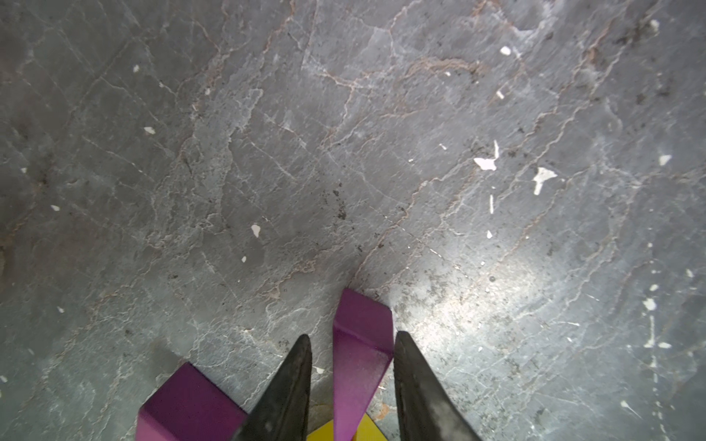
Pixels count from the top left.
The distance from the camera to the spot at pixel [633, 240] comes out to 10.1 centimeters.
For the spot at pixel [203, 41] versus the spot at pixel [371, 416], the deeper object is the spot at pixel [371, 416].
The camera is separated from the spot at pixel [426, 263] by 11.2 centimeters.
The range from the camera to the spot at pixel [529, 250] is 10.6 centimeters.
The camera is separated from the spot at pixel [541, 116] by 9.8 centimeters.
